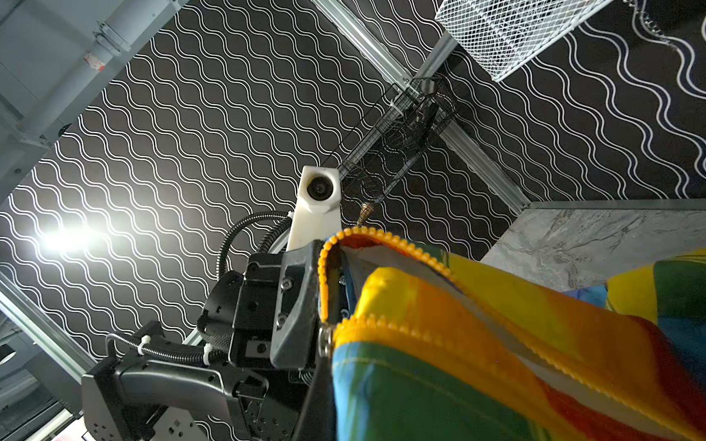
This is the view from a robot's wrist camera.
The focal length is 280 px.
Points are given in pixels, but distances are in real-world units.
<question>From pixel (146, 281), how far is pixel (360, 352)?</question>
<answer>Approx. 79.4 cm</answer>
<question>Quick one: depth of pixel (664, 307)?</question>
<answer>Approx. 27.4 cm</answer>
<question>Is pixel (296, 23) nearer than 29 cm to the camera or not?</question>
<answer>No</answer>
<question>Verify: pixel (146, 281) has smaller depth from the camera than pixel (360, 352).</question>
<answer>No</answer>
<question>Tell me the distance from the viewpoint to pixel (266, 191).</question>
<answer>Approx. 69.3 cm</answer>
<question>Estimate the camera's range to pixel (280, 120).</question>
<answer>Approx. 68.9 cm</answer>
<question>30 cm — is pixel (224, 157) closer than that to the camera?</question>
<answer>No</answer>
